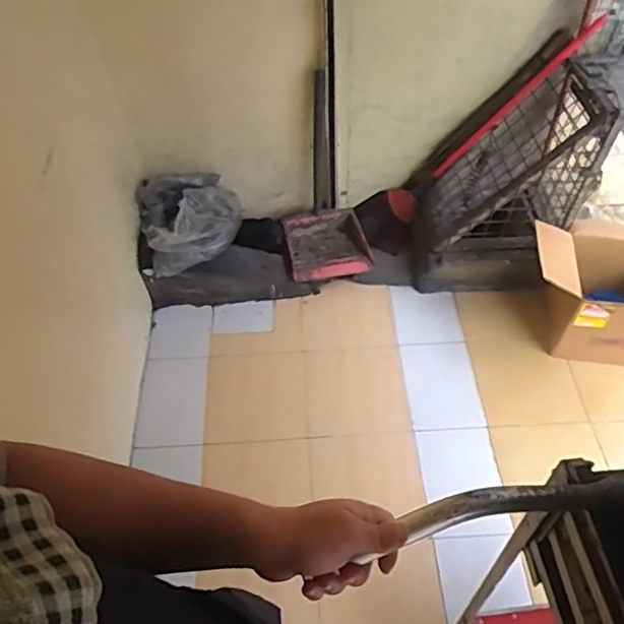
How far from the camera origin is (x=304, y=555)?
19.76 inches

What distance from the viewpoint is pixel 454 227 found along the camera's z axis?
1.83 meters

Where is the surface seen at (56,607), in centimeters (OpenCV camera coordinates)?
(-9.7, 11.2, 22.1)

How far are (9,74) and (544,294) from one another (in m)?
1.52

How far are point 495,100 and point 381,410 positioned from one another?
101.0 centimetres

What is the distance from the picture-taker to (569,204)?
5.842ft

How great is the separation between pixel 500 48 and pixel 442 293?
75.1cm

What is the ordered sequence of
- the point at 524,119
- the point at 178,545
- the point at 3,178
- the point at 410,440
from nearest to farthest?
the point at 178,545 < the point at 3,178 < the point at 410,440 < the point at 524,119

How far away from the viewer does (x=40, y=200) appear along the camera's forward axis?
1210 mm

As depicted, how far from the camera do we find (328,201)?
2026 mm

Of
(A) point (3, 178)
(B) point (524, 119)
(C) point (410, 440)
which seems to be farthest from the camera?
(B) point (524, 119)

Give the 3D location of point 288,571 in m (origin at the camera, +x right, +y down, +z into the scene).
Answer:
(-0.021, 0.230, 0.516)

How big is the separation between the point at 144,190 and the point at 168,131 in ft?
0.61

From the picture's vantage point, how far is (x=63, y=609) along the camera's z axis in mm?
223

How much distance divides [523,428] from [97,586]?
161.1 centimetres

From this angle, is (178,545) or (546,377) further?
(546,377)

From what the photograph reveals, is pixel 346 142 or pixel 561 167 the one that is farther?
pixel 346 142

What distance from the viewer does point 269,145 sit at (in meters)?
1.81

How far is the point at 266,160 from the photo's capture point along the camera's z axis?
1841 mm

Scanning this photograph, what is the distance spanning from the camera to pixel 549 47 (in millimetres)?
1685

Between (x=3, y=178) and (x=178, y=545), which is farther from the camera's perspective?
(x=3, y=178)

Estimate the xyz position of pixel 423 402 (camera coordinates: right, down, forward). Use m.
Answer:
(0.330, 0.269, 1.728)

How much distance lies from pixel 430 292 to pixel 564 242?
0.43 metres
